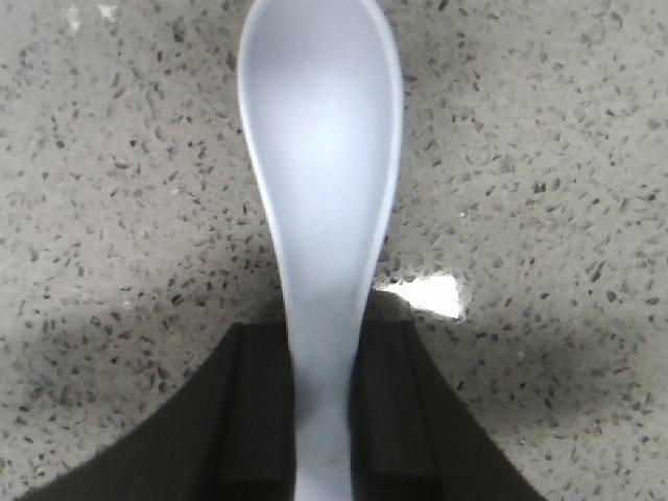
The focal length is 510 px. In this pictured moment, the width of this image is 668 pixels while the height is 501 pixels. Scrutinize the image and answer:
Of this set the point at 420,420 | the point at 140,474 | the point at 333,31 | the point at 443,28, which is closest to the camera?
the point at 140,474

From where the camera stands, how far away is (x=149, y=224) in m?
0.128

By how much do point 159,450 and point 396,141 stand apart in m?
0.072

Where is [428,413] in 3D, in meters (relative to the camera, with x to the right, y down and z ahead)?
(0.017, 0.030, 0.083)

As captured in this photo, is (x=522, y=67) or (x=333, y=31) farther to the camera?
(x=522, y=67)

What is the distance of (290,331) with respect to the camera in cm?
10.9

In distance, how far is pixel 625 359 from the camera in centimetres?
12.7

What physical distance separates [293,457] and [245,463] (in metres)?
0.013

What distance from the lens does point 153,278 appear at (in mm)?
129

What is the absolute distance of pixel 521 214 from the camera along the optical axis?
0.128m

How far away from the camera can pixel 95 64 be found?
0.413ft

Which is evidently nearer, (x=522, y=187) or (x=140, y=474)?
(x=140, y=474)

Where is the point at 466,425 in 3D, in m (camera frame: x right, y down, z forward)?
(0.022, 0.030, 0.081)

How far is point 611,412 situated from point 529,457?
2.3 centimetres

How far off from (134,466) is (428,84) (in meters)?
0.102

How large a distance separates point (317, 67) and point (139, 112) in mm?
47

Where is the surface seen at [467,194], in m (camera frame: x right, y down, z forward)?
(0.036, -0.009, 0.129)

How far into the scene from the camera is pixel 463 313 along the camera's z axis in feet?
0.428

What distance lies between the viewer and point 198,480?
6.0 cm

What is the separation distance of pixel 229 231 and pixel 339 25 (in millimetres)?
54

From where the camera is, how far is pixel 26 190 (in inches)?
5.04

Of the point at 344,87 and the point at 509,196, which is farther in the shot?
the point at 509,196

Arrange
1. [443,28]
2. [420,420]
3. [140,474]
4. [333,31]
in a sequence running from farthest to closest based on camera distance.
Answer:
1. [443,28]
2. [333,31]
3. [420,420]
4. [140,474]
